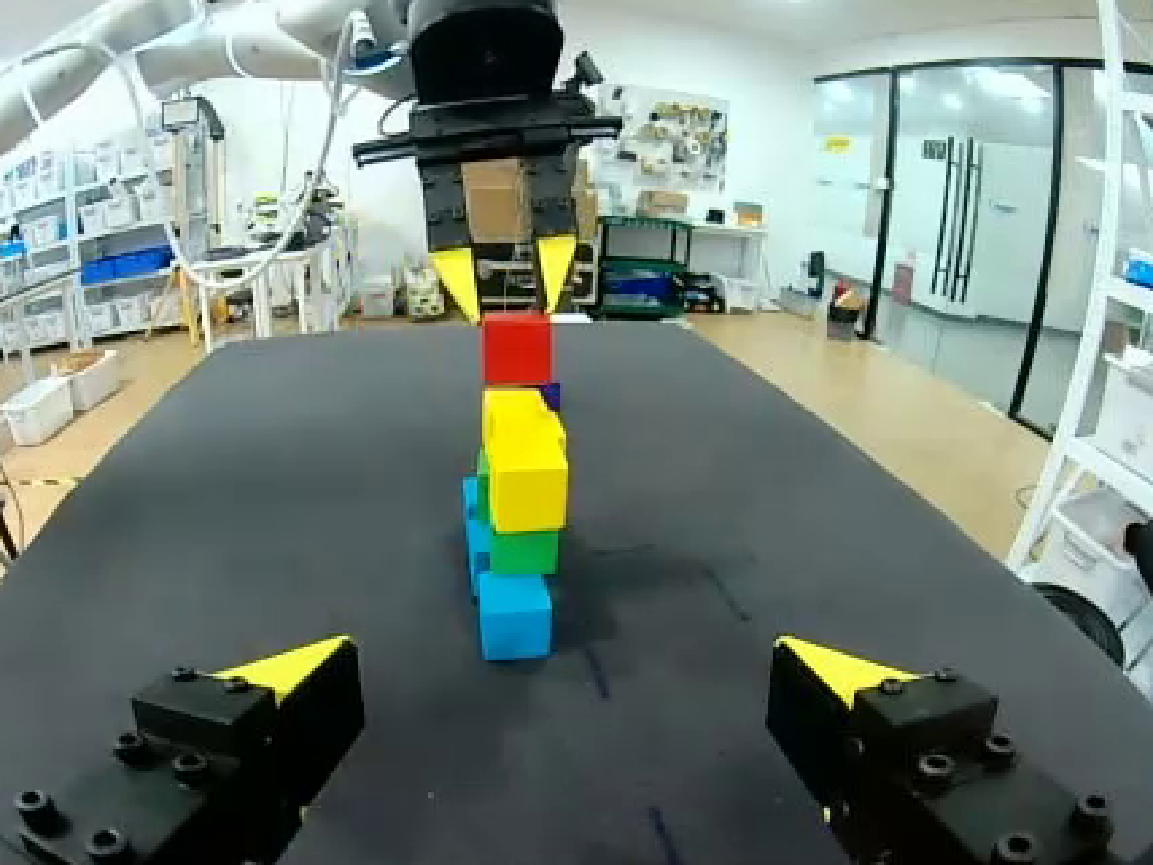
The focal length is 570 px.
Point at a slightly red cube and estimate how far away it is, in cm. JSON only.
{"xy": [518, 338], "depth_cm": 25.5}
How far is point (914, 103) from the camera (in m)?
3.146
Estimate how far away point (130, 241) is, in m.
3.278
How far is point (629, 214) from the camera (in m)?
4.198
